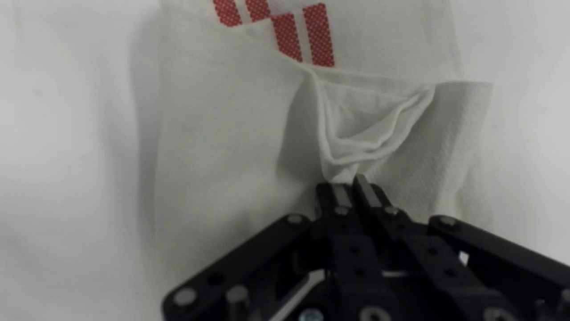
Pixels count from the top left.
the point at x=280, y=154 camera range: 162 mm.
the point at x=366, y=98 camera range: 163 mm.
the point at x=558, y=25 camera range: 183 mm.
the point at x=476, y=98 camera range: 164 mm.
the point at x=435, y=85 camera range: 167 mm.
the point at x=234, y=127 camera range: 157 mm.
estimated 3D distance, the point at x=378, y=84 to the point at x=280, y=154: 61 mm.
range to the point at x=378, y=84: 164 mm.
